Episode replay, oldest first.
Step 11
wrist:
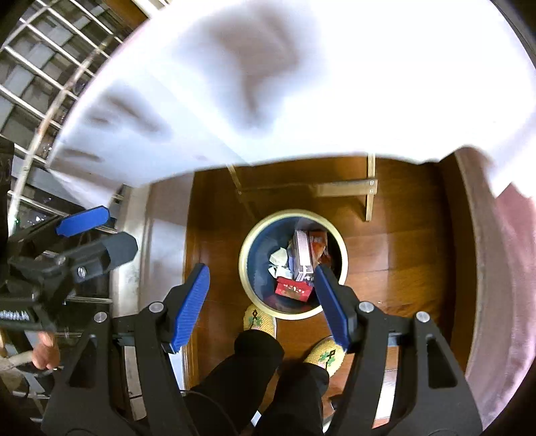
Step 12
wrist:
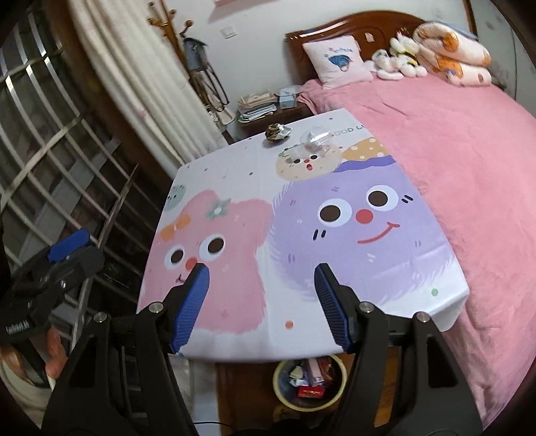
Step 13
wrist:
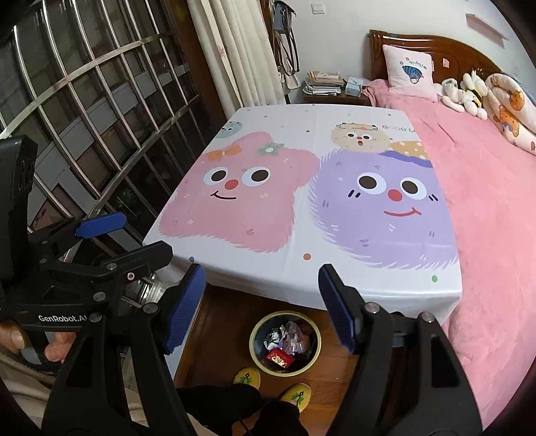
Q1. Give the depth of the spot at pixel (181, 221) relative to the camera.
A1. 46.6 cm

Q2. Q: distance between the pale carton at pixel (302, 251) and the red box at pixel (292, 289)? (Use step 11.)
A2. 10.1 cm

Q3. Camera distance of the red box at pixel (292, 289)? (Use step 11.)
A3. 50.5 cm

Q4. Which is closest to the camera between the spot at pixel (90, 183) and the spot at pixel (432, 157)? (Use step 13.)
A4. the spot at pixel (90, 183)

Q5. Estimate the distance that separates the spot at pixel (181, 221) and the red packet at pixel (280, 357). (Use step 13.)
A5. 61.0 cm

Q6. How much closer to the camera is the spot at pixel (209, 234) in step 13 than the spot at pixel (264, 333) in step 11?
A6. 13.3 cm

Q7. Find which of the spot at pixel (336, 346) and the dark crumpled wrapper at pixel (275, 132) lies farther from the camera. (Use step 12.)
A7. the dark crumpled wrapper at pixel (275, 132)

